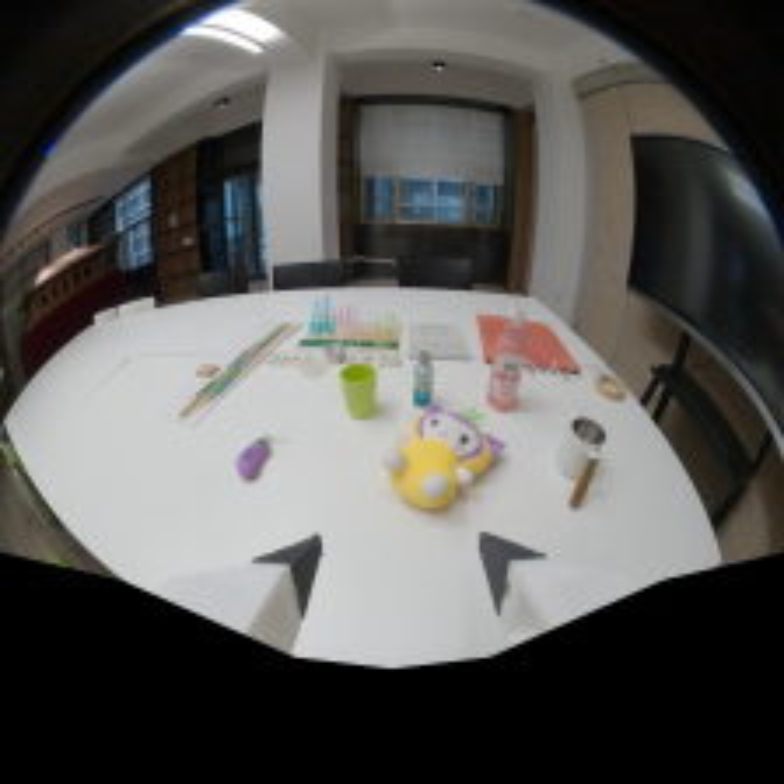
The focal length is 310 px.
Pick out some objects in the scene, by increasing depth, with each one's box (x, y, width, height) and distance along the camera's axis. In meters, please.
- yellow plush toy: [385, 406, 119, 102]; 0.432 m
- purple eggplant toy: [234, 434, 36, 46]; 0.473 m
- pink drink bottle: [486, 308, 39, 105]; 0.553 m
- blue bottle: [413, 350, 21, 60]; 0.593 m
- green plastic cup: [340, 364, 38, 56]; 0.619 m
- tape roll: [595, 374, 31, 28]; 0.671 m
- red folder: [476, 315, 105, 59]; 0.879 m
- gray notebook: [410, 322, 62, 38]; 0.905 m
- black chair: [273, 259, 73, 31]; 1.720 m
- black chair: [399, 256, 73, 34]; 1.817 m
- black chair: [200, 270, 48, 28]; 1.939 m

